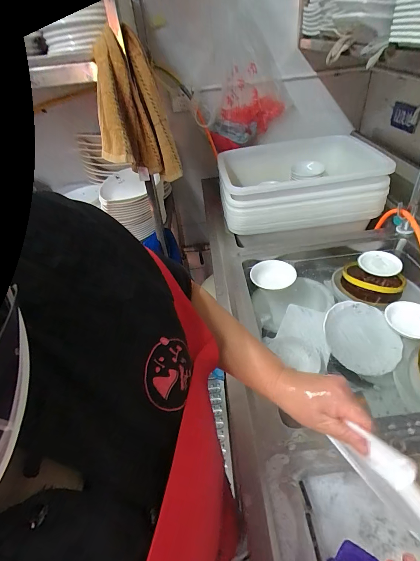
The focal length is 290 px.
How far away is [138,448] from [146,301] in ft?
0.390

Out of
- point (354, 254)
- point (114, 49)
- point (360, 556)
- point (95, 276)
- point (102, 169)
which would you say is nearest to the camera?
point (95, 276)

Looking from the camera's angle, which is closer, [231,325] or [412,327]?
[231,325]

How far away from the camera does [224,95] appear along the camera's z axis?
3.776ft

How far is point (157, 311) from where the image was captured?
28.1 centimetres

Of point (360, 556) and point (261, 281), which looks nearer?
point (360, 556)

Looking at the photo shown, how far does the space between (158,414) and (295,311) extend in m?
0.587

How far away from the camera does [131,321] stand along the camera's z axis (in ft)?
0.850

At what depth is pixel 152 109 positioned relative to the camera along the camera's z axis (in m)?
0.763

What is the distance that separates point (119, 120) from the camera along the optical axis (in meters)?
0.696

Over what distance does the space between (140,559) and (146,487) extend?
0.039 m

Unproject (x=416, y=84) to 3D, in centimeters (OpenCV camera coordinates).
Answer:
(66.2, -62.8, 94.4)

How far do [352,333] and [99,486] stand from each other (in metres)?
0.669

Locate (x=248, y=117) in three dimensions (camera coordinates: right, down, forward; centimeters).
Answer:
(15.2, -63.7, 115.5)

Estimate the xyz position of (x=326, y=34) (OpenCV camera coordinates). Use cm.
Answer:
(34.0, -71.6, 85.9)

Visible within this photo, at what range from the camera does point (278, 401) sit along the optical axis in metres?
0.376

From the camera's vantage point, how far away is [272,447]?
49.8 cm

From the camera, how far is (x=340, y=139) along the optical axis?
3.663ft

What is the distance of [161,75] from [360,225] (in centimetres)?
93.0

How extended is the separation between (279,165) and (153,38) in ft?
2.145

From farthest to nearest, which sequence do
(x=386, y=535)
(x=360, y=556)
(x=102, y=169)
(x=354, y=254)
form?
(x=102, y=169) > (x=354, y=254) > (x=386, y=535) > (x=360, y=556)

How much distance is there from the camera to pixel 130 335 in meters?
0.255
